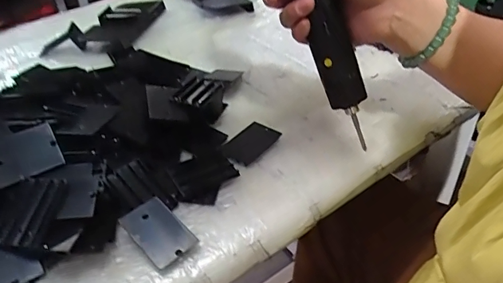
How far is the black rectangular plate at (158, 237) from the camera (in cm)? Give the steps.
Endpoints: (138, 206), (180, 256)
Actual size ~ 5.0 cm
Size in pixels = sqrt((180 - 138)**2 + (256 - 206)**2) = 65 px
Focal length ~ 430 px
Depth = focal length * actual size / size in pixels = 430 * 5.0 / 65 = 33.1 cm
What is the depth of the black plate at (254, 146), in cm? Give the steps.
Endpoints: (230, 160), (272, 128)
Actual size ~ 5.1 cm
Size in pixels = sqrt((272 - 230)**2 + (160 - 128)**2) = 53 px
Depth = focal length * actual size / size in pixels = 430 * 5.1 / 53 = 41.4 cm
